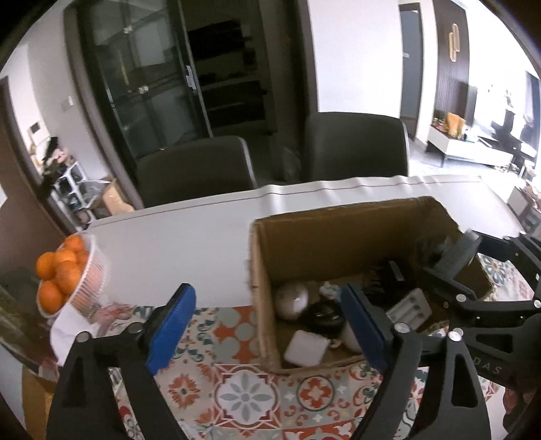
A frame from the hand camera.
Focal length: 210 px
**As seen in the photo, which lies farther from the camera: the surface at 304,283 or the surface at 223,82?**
The surface at 223,82.

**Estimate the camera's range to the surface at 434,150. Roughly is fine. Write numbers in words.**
One thousand eight hundred seventy millimetres.

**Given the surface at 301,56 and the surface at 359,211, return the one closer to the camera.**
The surface at 359,211.

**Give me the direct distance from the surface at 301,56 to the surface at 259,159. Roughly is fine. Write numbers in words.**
One thousand two hundred fifty-six millimetres.

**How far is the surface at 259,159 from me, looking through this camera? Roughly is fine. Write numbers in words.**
Two thousand ninety-four millimetres.

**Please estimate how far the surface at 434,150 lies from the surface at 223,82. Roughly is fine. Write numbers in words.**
Three thousand twenty millimetres.

